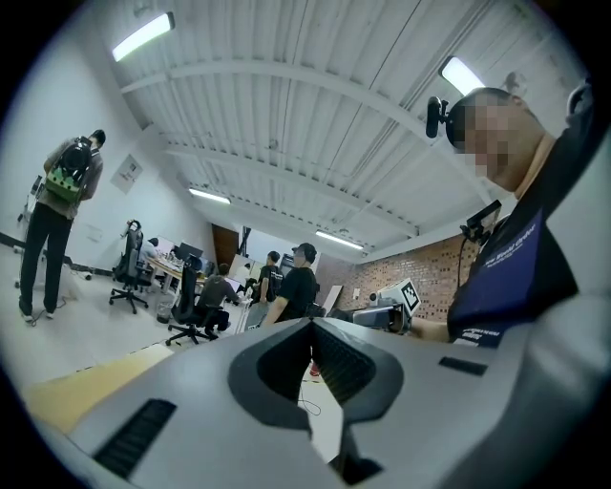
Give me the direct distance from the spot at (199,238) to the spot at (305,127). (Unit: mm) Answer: approximately 5302 millimetres
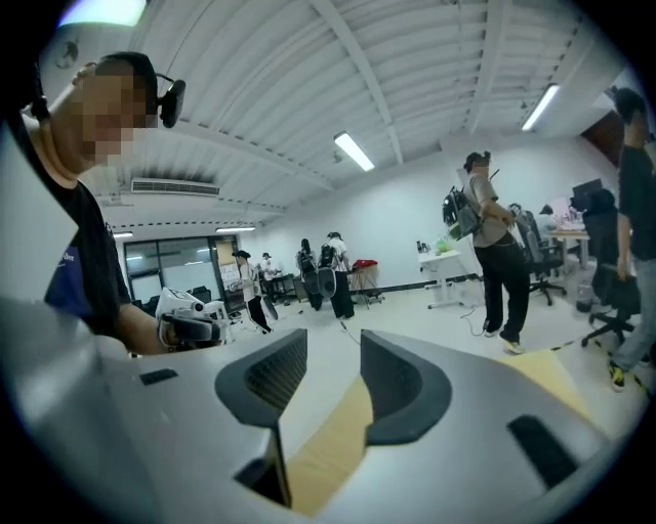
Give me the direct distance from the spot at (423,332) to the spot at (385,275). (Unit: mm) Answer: approximately 1937 millimetres
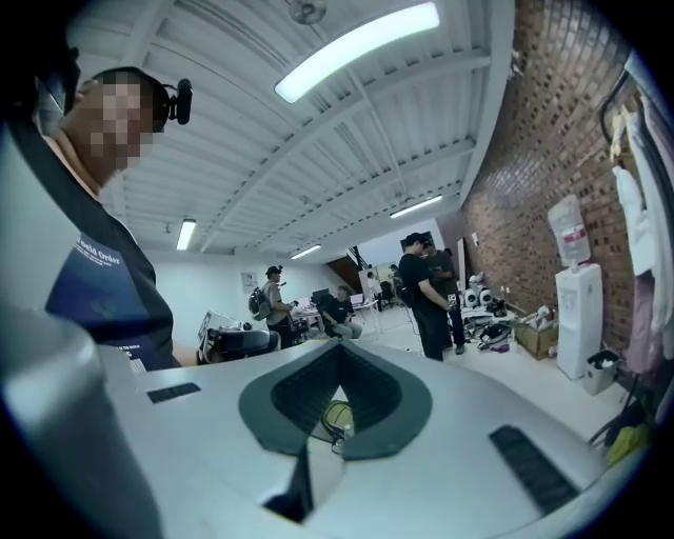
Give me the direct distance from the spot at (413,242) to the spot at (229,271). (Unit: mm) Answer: approximately 4290 millimetres
